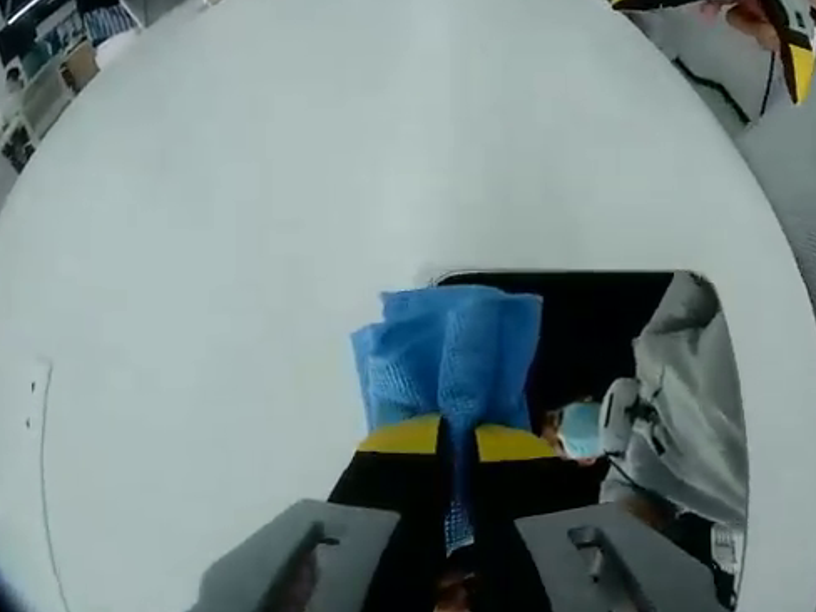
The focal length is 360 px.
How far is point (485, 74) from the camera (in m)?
0.260
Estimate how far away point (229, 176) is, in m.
0.211
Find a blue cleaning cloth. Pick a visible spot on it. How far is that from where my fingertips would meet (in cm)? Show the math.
Where the fingertips would meet: pixel (439, 412), depth ≈ 12.4 cm
Blue cleaning cloth: pixel (450, 353), depth ≈ 11.9 cm
Forward = object depth - fingertip depth = 11.9 - 12.4 = -0.5 cm
Right of the fingertips ≈ 0.4 cm
Down from the fingertips ≈ -2.4 cm
Straight-line distance = sqrt(forward^2 + right^2 + down^2) = sqrt((-0.5)^2 + 0.4^2 + (-2.4)^2) = 2.5 cm
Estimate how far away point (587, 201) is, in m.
0.192
